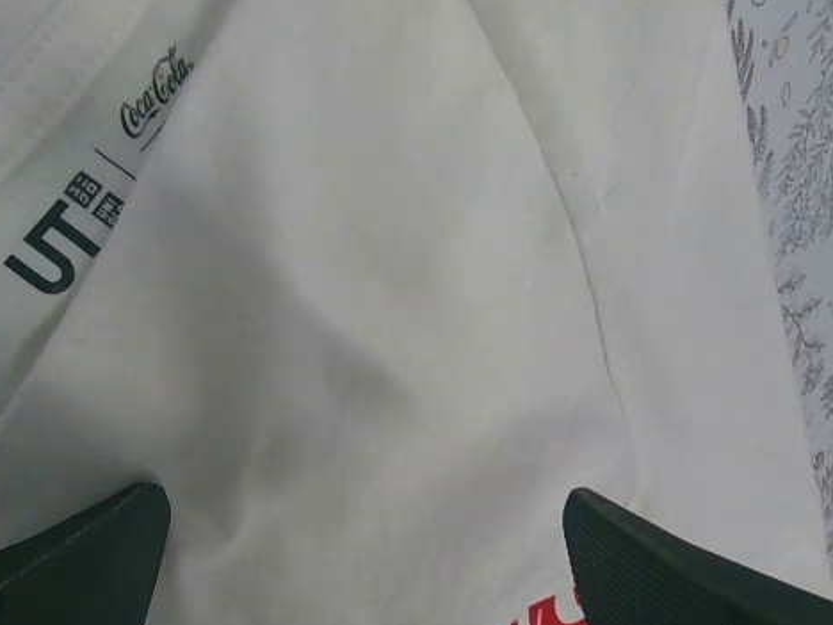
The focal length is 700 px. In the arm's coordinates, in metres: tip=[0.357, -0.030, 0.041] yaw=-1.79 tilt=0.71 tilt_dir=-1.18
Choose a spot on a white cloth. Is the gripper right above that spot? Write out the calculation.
White cloth: pixel (428, 276)
Where the gripper would land: (305, 455)
Gap right in the picture ≈ 0.035 m
Gap up in the picture ≈ 0.036 m
Picture right, in the arm's axes = (cos(yaw), sin(yaw)) = (cos(-1.79), sin(-1.79)) = (-0.217, -0.976)
Picture up, in the arm's axes = (-sin(yaw), cos(yaw)) = (0.976, -0.217)
Move = gap right × picture right + gap up × picture up = 0.035 × (-0.217, -0.976) + 0.036 × (0.976, -0.217) = (0.028, -0.042) m
Goal = tip + move = (0.357, -0.030) + (0.028, -0.042) = (0.385, -0.072) m
Length of the move = √(0.028² + (-0.042)²) = 0.050 m
Lined up (within 0.02 m)? 0.050 ≥ 0.02, so no
